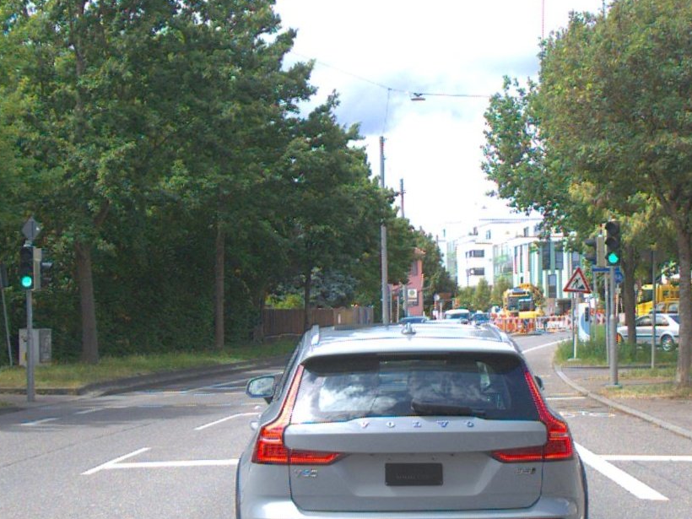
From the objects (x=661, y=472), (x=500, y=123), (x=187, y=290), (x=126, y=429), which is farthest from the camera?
(x=187, y=290)

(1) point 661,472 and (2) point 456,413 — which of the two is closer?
(2) point 456,413

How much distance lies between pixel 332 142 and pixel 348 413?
43678 millimetres

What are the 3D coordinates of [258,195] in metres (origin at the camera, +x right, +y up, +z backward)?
(-3.06, 2.12, -47.66)

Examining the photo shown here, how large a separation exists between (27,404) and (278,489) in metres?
23.4

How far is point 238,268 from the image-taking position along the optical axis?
5732cm

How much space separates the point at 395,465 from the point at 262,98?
33.8 m

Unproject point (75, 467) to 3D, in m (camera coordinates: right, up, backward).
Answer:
(-3.12, -2.29, -15.60)

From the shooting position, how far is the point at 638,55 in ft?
74.1

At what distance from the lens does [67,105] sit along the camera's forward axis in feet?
137

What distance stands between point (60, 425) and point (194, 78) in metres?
13.7

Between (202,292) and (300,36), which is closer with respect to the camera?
(300,36)

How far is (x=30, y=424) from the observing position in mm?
23248

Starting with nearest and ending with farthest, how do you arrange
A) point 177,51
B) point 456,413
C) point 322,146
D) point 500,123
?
point 456,413 → point 177,51 → point 500,123 → point 322,146

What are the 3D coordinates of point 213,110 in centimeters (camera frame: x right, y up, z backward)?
(-331, 353, -3413)

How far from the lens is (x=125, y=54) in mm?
34801

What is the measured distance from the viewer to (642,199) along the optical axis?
31.3 metres

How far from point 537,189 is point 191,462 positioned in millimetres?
25427

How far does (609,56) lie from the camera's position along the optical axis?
76.0ft

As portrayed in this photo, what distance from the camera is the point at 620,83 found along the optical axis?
904 inches

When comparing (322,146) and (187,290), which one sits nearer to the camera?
(322,146)

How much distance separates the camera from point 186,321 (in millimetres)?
55833

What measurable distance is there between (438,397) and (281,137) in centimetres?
4196
